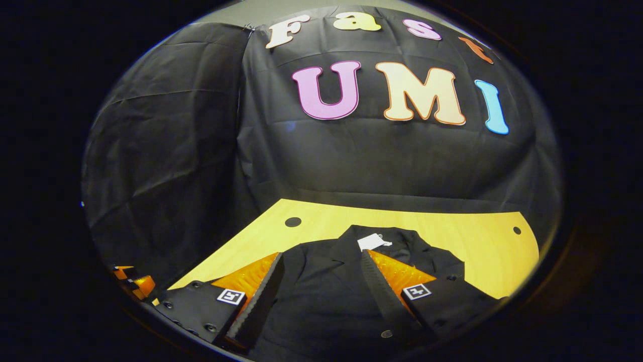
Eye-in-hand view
Depth of the black button-up jacket located at (x=321, y=296) from the viewer? Reply in plain English. -> From where the picture was taken, the black button-up jacket located at (x=321, y=296) is about 10.0 inches away.
how about the surface at (x=337, y=84), is it farther than 50 inches from the camera
(Y/N) -> N
How far away from the viewer does the surface at (x=407, y=120) sit? Reply in plain English. -> The estimated depth of the surface at (x=407, y=120) from the camera is 20.5 inches.
Which one is farther, camera-wise: the yellow wooden table located at (x=452, y=226) or the surface at (x=236, y=275)? Reply in plain English. -> Between the yellow wooden table located at (x=452, y=226) and the surface at (x=236, y=275), the greater distance from the camera belongs to the yellow wooden table located at (x=452, y=226).
closer to camera: the surface at (x=436, y=249) or the surface at (x=253, y=178)? Reply in plain English. -> In the comparison between the surface at (x=436, y=249) and the surface at (x=253, y=178), the closer to the camera is the surface at (x=436, y=249).
